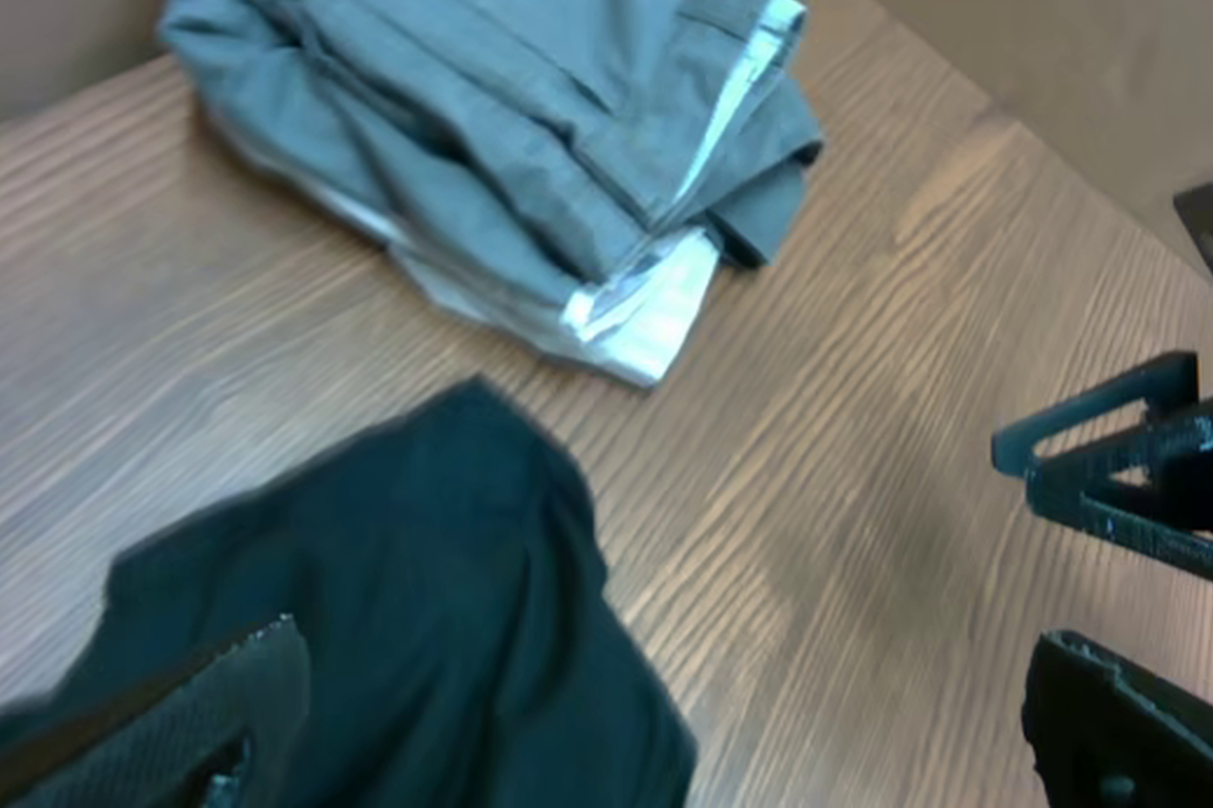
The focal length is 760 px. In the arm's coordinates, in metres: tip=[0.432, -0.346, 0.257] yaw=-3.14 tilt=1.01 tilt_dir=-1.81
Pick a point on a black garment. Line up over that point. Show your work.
Black garment: at (489, 701)
Spot straight below the gripper: (440, 758)
Error right in the picture: about 0.016 m
Error up in the picture: about 0.021 m
Picture right, in the arm's axes = (cos(yaw), sin(yaw)) = (cos(-3.14), sin(-3.14)) = (-1.000, -0.002)
Picture up, in the arm's axes = (-sin(yaw), cos(yaw)) = (0.002, -1.000)
Move = error right * picture right + error up * picture up = 0.016 * (-1.000, -0.002) + 0.021 * (0.002, -1.000) = (-0.016, -0.021) m
Target = tip + move = (0.432, -0.346) + (-0.016, -0.021) = (0.416, -0.367) m
Length of the move = sqrt((-0.016)^2 + (-0.021)^2) = 0.026 m
Lined up to begin with (within 0.02 m)? 0.026 >= 0.02, so no
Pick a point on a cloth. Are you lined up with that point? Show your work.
Cloth: at (536, 117)
Spot straight below the gripper: (440, 758)
Error right in the picture: about -0.009 m, ignoring height (the point only appears right of the landing spot because of the viewpoint)
Error up in the picture: about 0.254 m
Picture right, in the arm's axes = (cos(yaw), sin(yaw)) = (cos(-3.14), sin(-3.14)) = (-1.000, -0.002)
Picture up, in the arm's axes = (-sin(yaw), cos(yaw)) = (0.002, -1.000)
Move = error right * picture right + error up * picture up = -0.009 * (-1.000, -0.002) + 0.254 * (0.002, -1.000) = (0.010, -0.254) m
Target = tip + move = (0.432, -0.346) + (0.010, -0.254) = (0.442, -0.600) m
Length of the move = sqrt(0.010^2 + (-0.254)^2) = 0.254 m
Lined up (within 0.02 m)? 0.254 >= 0.02, so no
